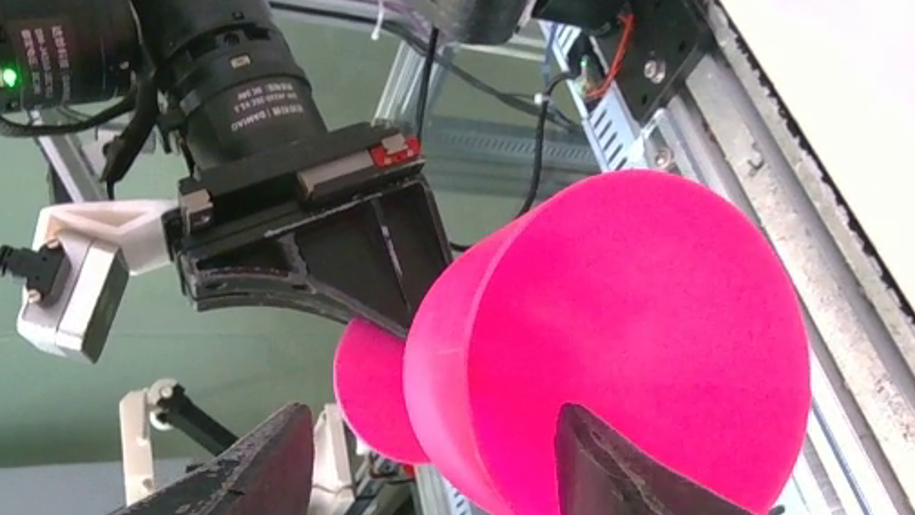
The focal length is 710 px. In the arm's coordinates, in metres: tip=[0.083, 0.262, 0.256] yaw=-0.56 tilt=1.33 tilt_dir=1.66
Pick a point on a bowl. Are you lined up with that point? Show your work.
Bowl: pixel (635, 356)
Where the gripper would land if lowered straight down: (439, 414)
Error right in the image ≈ 0.006 m
Error up in the image ≈ 0.012 m
Image right, in the arm's axes = (cos(yaw), sin(yaw)) = (cos(-0.56), sin(-0.56)) = (0.847, -0.531)
Image up, in the arm's axes = (-sin(yaw), cos(yaw)) = (0.531, 0.847)
Move = error right × image right + error up × image up = 0.006 × (0.847, -0.531) + 0.012 × (0.531, 0.847) = (0.011, 0.007) m
Goal = tip + move = (0.083, 0.262) + (0.011, 0.007) = (0.094, 0.269) m
Distance to move = √(0.011² + 0.007²) = 0.013 m
Lined up (within 0.02 m)? 0.013 < 0.02, so yes
